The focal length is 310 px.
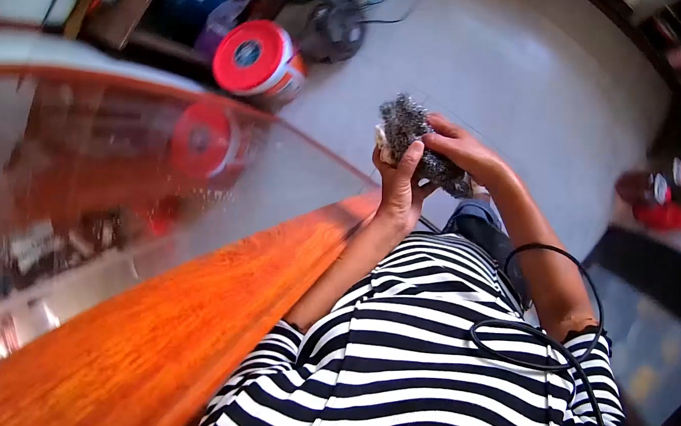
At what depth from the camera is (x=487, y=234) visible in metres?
0.525

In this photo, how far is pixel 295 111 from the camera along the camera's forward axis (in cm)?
158.3

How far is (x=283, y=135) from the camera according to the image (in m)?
1.404

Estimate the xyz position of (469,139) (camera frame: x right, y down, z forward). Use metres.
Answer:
(0.164, -0.100, 0.376)

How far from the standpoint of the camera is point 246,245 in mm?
261

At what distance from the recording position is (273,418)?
0.179m

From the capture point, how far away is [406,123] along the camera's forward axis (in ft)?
1.265

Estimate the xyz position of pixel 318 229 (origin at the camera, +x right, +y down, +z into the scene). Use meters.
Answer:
(-0.029, 0.021, 0.406)

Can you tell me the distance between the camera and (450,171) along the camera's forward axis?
1.312ft

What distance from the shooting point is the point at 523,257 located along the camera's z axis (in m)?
0.368

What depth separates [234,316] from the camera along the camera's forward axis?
177 mm

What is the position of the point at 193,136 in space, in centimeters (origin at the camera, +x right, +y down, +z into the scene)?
(-61.8, -34.2, 120.6)
